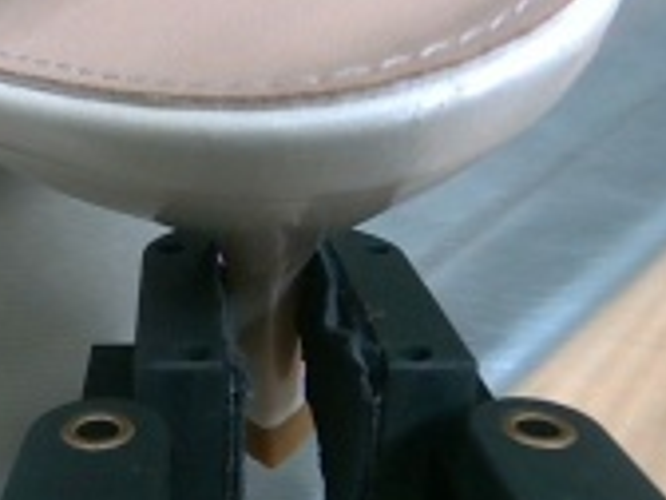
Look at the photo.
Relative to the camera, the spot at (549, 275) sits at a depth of 17.3 centimeters.
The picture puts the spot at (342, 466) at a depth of 8.9 centimeters.
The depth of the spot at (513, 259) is 17.4 centimeters.
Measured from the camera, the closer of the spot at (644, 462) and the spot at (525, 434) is the spot at (525, 434).
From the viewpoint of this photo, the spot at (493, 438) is 7.6 centimeters away.
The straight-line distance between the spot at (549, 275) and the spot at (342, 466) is 9.4 centimeters.
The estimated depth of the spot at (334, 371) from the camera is 9.2 centimeters.
